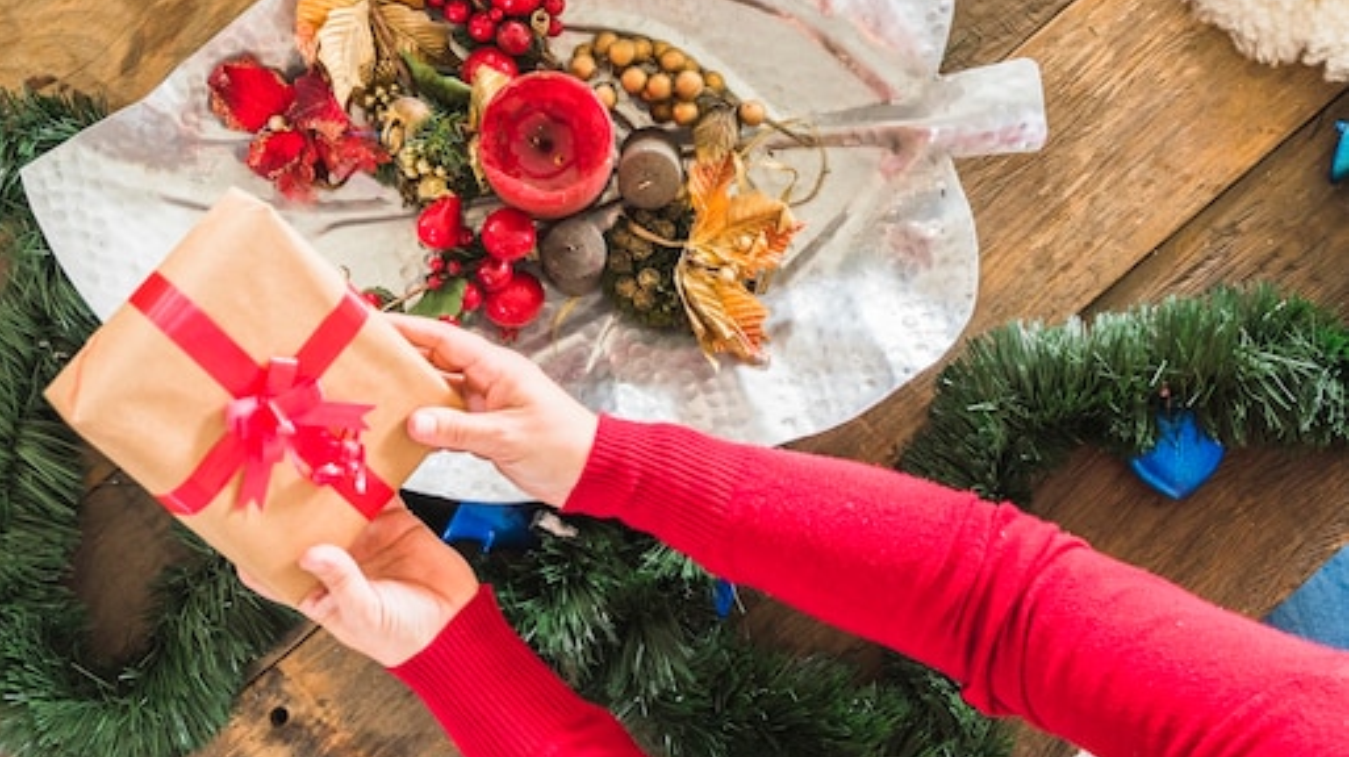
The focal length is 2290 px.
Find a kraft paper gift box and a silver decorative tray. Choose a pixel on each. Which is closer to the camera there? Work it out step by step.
Kraft paper gift box: at (251, 392), depth ≈ 112.1 cm
Silver decorative tray: at (734, 1), depth ≈ 135.9 cm
Compare the depths: 112.1 < 135.9
Answer: kraft paper gift box
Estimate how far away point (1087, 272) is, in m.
1.376
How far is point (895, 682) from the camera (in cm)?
132.7
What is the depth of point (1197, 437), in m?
1.324
